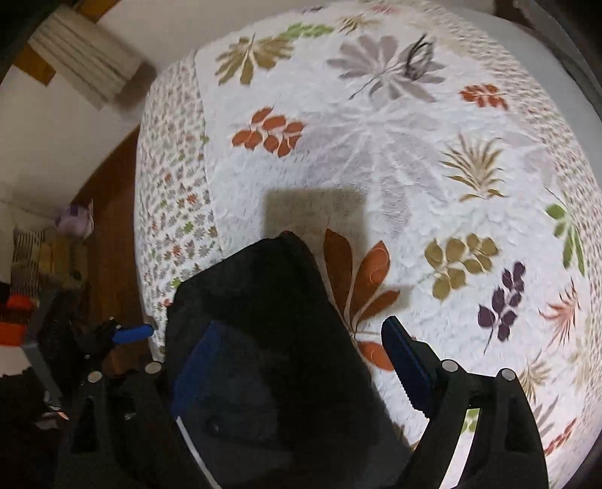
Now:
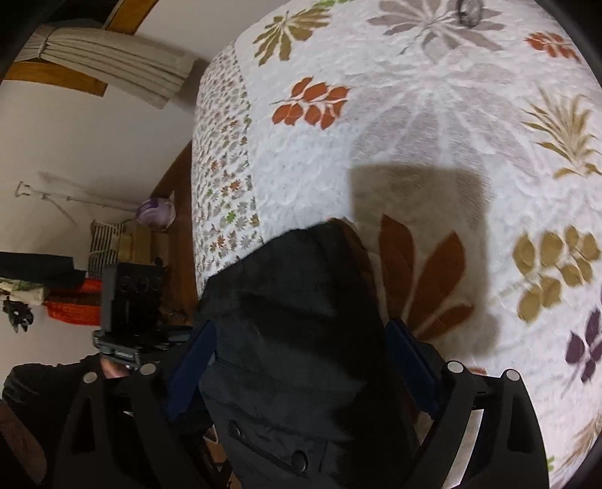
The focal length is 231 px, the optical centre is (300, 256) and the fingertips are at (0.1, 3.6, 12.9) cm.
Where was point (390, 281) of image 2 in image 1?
[334, 278]
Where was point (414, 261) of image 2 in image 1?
[352, 263]
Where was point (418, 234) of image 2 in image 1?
[354, 243]
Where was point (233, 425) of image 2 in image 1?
[210, 424]
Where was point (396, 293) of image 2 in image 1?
[339, 287]
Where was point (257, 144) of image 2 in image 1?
[216, 162]
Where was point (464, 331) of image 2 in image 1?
[394, 309]
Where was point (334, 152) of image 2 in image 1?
[288, 177]
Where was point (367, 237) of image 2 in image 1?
[314, 245]
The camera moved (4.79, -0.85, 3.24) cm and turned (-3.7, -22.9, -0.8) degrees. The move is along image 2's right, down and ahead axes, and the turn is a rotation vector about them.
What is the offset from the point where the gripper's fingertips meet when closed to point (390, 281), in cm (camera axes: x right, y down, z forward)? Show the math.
In image 1: (334, 278)
Lens distortion: too large to triangulate
Depth by eye ≈ 14.3 cm
Right of the camera ≈ 5.9 cm
Down from the camera ≈ 1.7 cm
From the fingertips = (right, down, depth) − fingertips = (5.9, 1.7, 14.3) − (0.1, 3.6, 12.9) = (5.8, -1.9, 1.4) cm
Would closing now pinch that exact spot? no
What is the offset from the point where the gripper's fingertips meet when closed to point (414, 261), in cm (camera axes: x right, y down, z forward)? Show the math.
In image 1: (352, 263)
Lens distortion: too large to triangulate
Depth by eye ≈ 13.5 cm
Right of the camera ≈ 7.3 cm
Down from the camera ≈ 0.3 cm
From the fingertips = (right, down, depth) − fingertips = (7.3, 0.3, 13.5) − (0.1, 3.6, 12.9) = (7.2, -3.3, 0.6) cm
Would closing now pinch that exact spot? no
